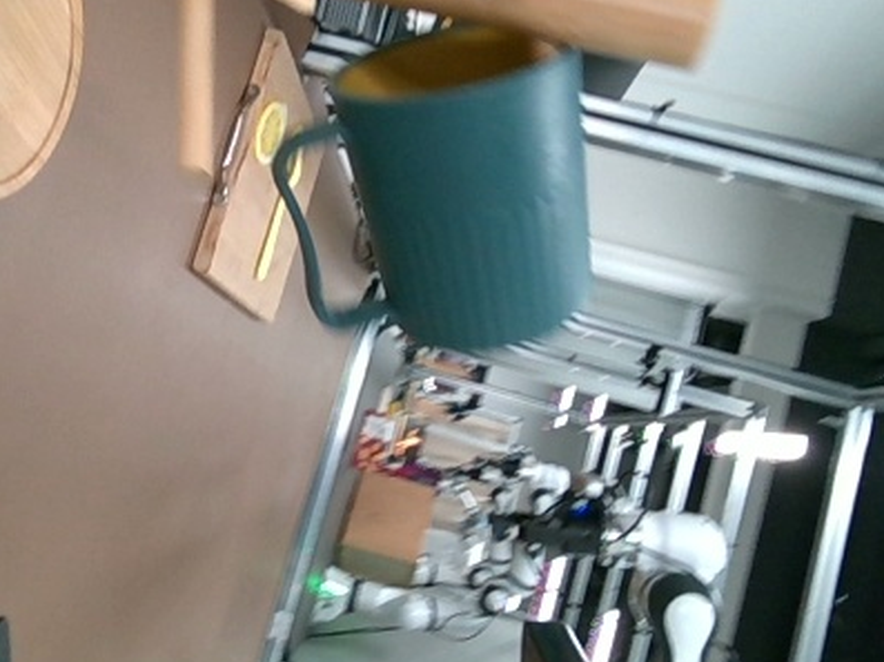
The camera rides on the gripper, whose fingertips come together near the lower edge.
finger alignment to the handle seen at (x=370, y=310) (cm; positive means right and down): (+2.8, -4.7)
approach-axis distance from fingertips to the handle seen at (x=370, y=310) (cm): 17.6
